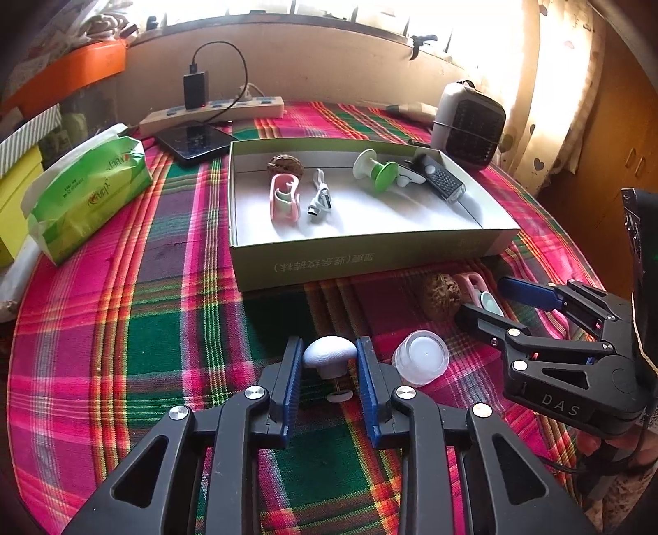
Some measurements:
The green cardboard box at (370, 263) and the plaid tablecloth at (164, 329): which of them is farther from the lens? The green cardboard box
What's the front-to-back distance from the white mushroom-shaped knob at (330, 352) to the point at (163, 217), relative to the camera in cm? 6.7 centimetres
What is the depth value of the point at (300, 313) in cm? 14.1 centimetres
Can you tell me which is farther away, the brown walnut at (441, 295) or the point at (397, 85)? The point at (397, 85)
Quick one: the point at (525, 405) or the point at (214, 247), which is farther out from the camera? The point at (214, 247)
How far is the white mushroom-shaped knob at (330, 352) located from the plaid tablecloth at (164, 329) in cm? 9.4 centimetres
